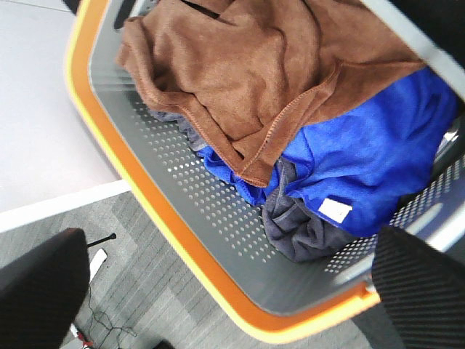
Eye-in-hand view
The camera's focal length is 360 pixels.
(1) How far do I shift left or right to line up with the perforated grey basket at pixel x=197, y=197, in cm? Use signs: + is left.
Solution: 3.6
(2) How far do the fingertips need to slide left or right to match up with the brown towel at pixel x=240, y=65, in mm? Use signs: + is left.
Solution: -15
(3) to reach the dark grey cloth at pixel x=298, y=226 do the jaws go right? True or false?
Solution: True
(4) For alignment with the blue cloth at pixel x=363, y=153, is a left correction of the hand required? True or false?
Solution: False
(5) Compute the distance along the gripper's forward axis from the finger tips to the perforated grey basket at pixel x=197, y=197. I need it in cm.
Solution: 27.4
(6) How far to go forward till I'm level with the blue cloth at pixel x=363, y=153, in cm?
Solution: 23.4
